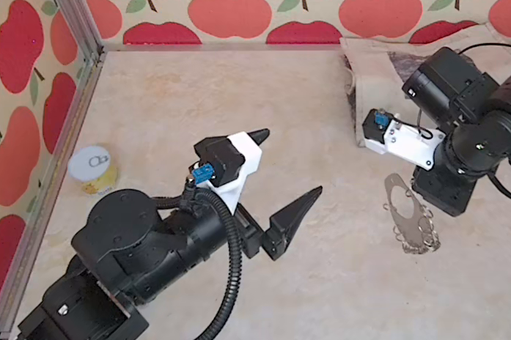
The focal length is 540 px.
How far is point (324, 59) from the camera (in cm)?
122.0
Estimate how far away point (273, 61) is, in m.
1.22
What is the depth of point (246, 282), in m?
0.90
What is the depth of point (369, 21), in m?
1.24
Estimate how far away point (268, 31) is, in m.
1.26
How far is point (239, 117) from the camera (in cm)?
112.4
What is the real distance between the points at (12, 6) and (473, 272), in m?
0.94
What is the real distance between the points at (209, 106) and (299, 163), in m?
0.25
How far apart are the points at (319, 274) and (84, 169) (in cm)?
46.2
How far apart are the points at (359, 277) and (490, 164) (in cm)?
43.0
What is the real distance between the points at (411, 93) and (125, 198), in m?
0.30
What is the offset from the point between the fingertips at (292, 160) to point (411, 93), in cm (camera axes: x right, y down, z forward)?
12.8, -7.5, -3.4
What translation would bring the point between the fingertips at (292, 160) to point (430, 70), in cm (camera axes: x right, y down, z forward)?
14.3, -9.8, -6.1
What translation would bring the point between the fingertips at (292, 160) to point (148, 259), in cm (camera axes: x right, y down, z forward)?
-11.8, 7.0, -13.6
